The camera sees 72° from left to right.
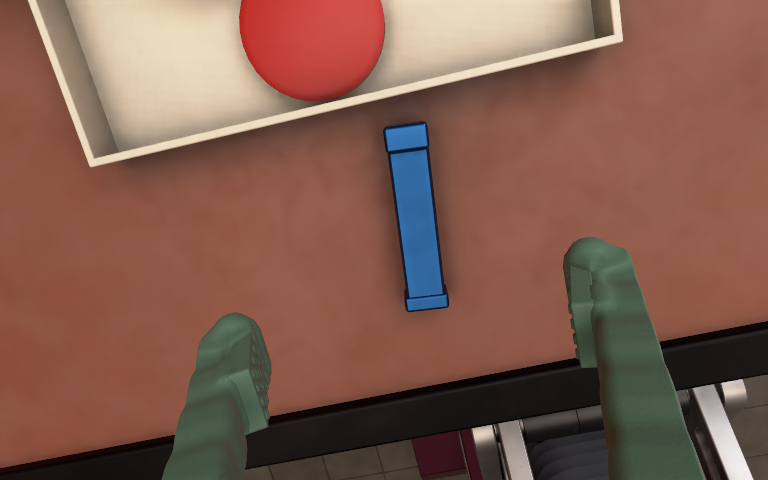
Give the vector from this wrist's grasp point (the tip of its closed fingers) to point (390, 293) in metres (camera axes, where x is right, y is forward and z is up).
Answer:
(-0.005, 0.132, -0.008)

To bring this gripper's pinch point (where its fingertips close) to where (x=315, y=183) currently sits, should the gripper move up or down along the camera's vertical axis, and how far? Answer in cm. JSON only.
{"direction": "up", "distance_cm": 5.4}

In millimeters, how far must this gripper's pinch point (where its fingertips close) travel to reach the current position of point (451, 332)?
144

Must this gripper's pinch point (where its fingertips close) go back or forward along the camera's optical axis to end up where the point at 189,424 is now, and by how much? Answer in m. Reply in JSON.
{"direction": "back", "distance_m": 0.053}

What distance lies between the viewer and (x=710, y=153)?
0.905 feet

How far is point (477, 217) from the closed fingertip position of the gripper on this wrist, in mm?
130

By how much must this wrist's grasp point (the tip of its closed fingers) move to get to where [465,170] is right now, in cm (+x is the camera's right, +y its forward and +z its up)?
(3.5, 11.1, 6.0)

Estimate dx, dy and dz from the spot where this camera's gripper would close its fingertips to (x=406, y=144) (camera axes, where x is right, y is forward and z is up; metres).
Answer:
(0.002, 0.087, 0.069)

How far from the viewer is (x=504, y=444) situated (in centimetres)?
50.7

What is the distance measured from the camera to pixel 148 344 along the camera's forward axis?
1.044 feet

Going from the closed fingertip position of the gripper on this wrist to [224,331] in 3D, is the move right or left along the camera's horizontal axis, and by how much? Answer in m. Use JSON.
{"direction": "left", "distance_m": 0.057}

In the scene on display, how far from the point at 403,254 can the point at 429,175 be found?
0.144 feet

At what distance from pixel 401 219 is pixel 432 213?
1.6cm

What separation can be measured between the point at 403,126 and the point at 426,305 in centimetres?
9.6

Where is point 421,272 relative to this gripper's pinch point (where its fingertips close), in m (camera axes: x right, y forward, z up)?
(0.011, 0.110, 0.005)

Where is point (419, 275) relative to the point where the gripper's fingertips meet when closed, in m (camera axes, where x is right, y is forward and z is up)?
(0.010, 0.110, 0.004)

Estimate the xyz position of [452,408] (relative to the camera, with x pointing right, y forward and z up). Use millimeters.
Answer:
(41, 313, -100)

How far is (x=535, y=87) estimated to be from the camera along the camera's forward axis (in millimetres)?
270

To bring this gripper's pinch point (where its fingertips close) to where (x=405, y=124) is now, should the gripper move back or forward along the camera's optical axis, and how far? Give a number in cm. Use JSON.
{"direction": "forward", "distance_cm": 8.6}

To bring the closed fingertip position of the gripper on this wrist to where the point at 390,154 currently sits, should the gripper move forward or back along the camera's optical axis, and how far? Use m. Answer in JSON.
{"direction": "forward", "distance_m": 0.094}
